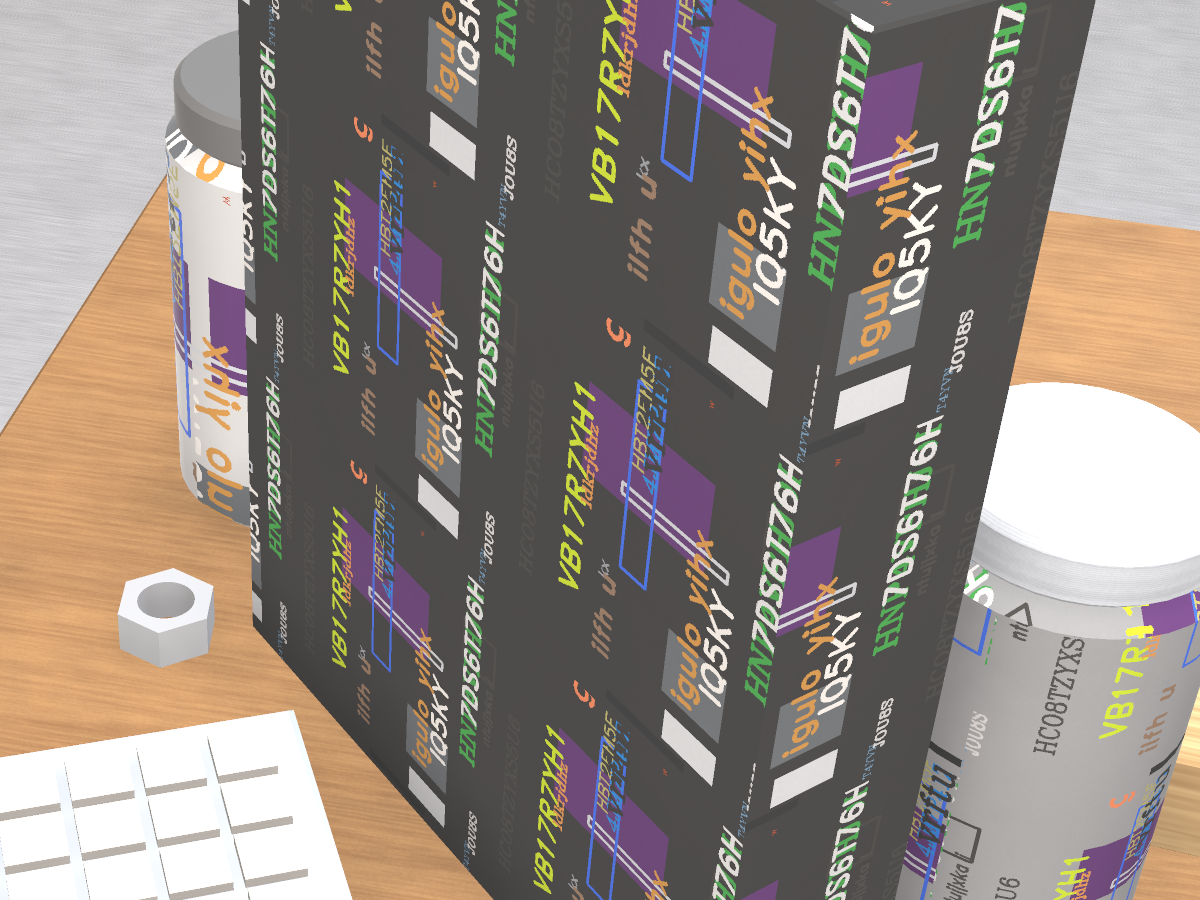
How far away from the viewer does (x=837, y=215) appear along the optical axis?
37.5 centimetres

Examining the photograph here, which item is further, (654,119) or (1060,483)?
(1060,483)

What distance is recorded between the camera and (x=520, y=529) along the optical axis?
50.0cm

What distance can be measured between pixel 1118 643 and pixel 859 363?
0.123m

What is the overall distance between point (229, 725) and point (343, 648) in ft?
0.122

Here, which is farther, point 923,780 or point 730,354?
point 923,780

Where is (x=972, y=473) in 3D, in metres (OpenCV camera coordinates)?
(0.075, 0.005, 0.441)

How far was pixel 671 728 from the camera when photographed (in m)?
0.472

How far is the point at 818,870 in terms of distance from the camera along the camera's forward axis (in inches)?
19.24

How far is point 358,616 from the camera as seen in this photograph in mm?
589

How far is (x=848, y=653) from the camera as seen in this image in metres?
0.448

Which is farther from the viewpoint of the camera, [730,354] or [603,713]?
[603,713]

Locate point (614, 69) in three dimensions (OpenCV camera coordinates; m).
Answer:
(0.003, -0.072, 0.415)

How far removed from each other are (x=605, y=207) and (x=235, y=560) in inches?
11.19

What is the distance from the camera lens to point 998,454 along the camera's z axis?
19.74 inches

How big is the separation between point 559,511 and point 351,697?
15.0 cm

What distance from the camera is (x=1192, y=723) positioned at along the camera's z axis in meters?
0.600

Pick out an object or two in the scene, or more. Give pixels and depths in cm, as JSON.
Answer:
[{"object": "jar", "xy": [1065, 656], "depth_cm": 48.6}]
